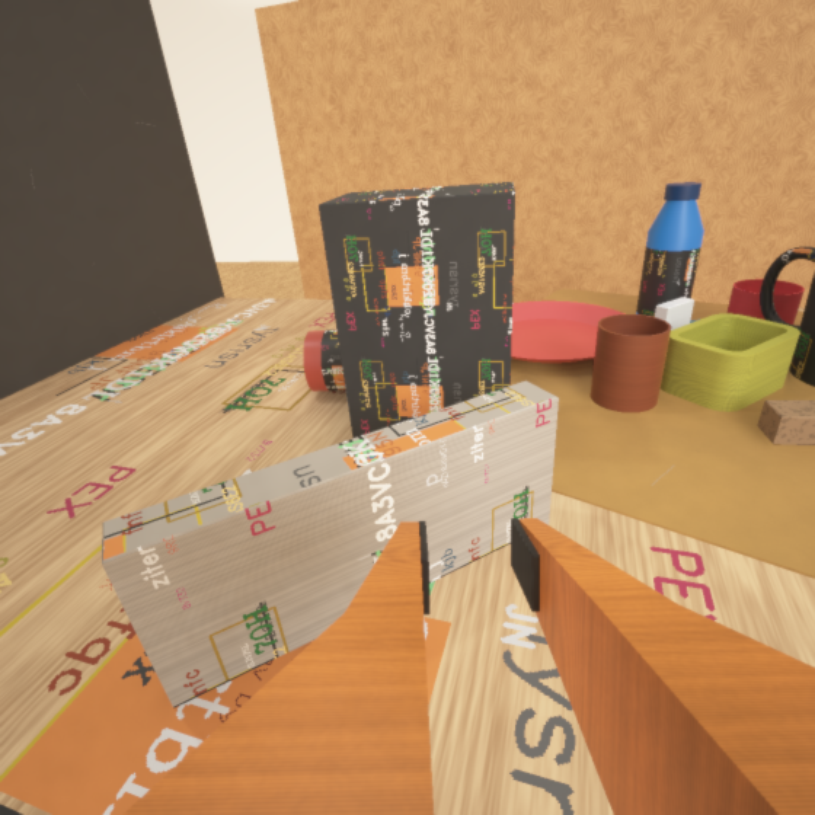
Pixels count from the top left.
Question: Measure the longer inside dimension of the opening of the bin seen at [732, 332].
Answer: approximately 7.2 centimeters

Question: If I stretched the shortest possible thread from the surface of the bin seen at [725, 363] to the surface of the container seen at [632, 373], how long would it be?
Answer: approximately 1.0 centimeters

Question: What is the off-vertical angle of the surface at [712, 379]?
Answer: approximately 0°

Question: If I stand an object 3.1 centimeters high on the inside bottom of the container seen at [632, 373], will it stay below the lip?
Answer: yep

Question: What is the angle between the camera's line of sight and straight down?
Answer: approximately 62°

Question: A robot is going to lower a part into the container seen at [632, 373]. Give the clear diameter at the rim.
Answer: approximately 4.6 centimeters

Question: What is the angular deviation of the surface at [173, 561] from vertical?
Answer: approximately 0°

